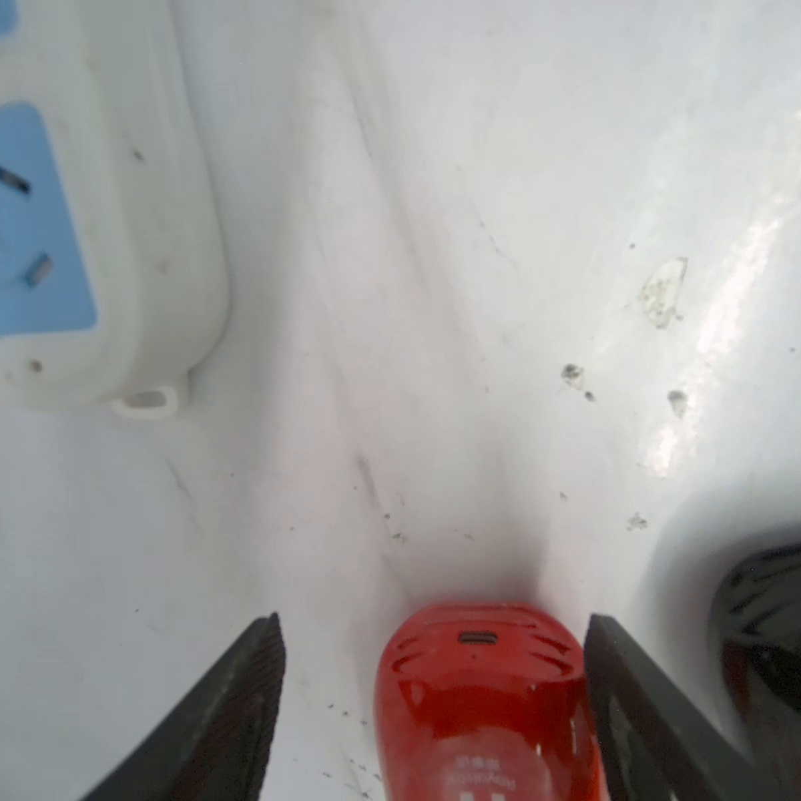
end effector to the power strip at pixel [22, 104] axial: 2.0 cm
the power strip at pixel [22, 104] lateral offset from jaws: Left by 6.5 cm
